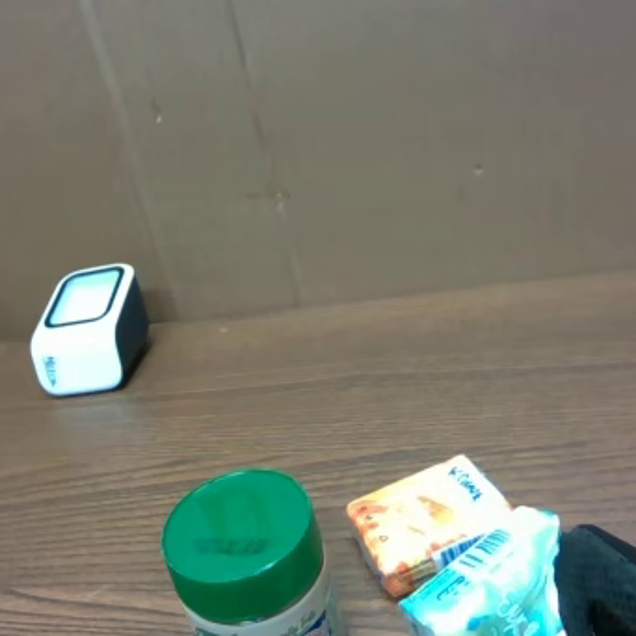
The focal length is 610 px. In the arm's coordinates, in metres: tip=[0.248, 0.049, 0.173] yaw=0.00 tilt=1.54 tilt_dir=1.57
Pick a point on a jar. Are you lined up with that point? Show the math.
Jar: at (248, 566)
Going straight down, the gripper lands: below the picture
Gap right in the picture ≈ -0.032 m
Gap up in the picture ≈ 0.099 m
Picture right, in the arm's axes = (cos(yaw), sin(yaw)) = (cos(0.00), sin(0.00)) = (1.000, 0.000)
Picture up, in the arm's axes = (-sin(yaw), cos(yaw)) = (0.000, 1.000)
Move = gap right × picture right + gap up × picture up = -0.032 × (1.000, 0.000) + 0.099 × (0.000, 1.000) = (-0.032, 0.099) m
Target = tip + move = (0.248, 0.049) + (-0.032, 0.099) = (0.216, 0.148) m
Length of the move = √((-0.032)² + 0.099²) = 0.104 m
Lined up (within 0.02 m)? 0.104 ≥ 0.02, so no
